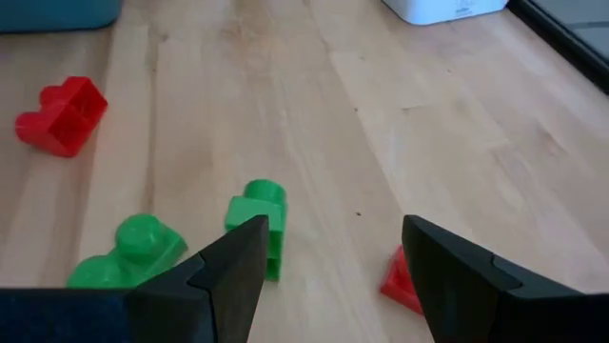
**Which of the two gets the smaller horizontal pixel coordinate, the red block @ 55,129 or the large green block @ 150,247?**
the red block

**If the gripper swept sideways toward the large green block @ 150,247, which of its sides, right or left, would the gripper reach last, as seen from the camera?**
left

